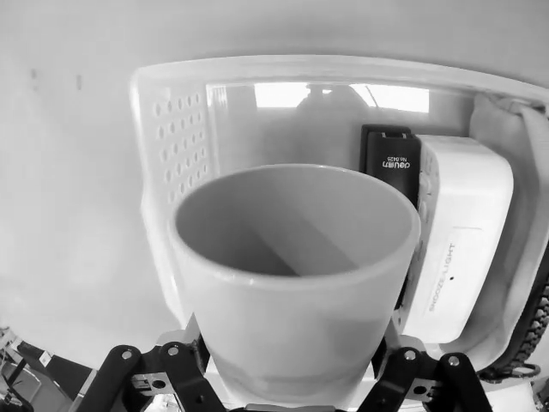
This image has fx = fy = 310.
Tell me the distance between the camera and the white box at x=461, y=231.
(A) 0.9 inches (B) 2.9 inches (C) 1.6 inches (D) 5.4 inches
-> D
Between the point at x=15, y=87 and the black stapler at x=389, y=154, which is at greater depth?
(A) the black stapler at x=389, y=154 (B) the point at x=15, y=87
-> B
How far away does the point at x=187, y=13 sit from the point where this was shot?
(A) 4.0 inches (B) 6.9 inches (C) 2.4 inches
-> B
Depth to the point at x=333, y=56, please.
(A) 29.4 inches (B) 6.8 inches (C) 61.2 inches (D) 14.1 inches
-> B
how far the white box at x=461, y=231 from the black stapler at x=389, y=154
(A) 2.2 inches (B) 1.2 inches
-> A
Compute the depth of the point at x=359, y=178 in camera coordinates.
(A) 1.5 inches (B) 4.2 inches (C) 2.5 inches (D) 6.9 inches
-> B
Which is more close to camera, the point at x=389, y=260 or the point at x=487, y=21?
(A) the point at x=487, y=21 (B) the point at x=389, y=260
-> B
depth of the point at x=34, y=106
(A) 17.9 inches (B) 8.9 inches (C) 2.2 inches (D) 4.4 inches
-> B
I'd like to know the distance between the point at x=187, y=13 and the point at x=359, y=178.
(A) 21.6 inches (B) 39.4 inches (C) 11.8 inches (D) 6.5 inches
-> D
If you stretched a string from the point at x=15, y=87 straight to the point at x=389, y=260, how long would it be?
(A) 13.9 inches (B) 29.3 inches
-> A
